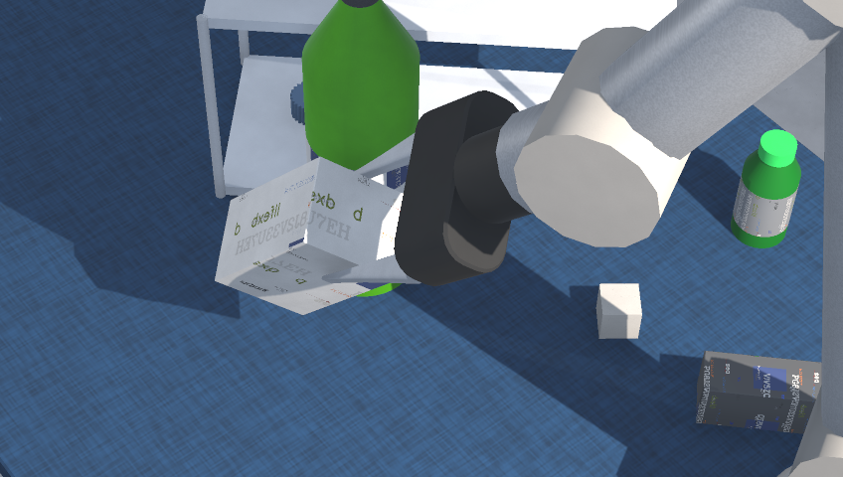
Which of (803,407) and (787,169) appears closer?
(803,407)

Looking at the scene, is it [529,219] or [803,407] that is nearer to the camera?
[803,407]

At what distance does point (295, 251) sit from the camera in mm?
1269

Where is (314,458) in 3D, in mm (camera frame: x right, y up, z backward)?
(-82, -170, -1376)

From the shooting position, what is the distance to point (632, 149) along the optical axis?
1011mm

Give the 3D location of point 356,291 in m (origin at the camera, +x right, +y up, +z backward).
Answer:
(-0.048, -0.039, -1.324)

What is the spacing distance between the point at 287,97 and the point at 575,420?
418 mm

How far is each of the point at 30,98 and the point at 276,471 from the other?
466 millimetres

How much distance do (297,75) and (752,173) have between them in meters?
0.428

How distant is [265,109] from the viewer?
160.2cm

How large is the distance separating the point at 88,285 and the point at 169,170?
0.141 meters

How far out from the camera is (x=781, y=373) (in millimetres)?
1379

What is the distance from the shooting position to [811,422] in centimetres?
122.5

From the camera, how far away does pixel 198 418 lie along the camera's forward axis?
139.8cm

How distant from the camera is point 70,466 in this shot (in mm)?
1368

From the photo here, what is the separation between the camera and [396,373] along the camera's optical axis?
1.429m

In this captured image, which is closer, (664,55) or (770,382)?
(664,55)
